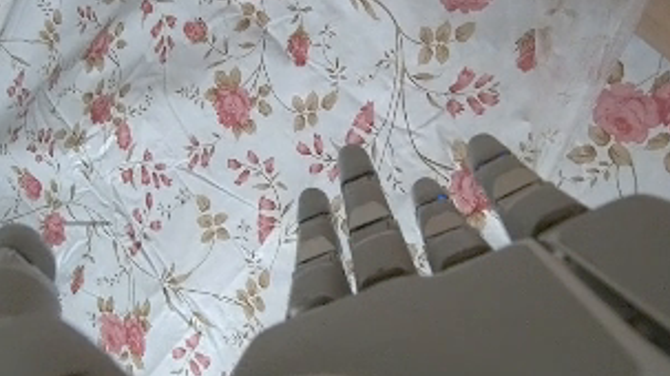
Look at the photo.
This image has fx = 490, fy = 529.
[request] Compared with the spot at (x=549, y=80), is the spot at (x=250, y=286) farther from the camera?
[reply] Yes
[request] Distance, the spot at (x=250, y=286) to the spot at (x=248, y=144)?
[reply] About 179mm apart.
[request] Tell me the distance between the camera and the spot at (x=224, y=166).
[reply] 681mm.
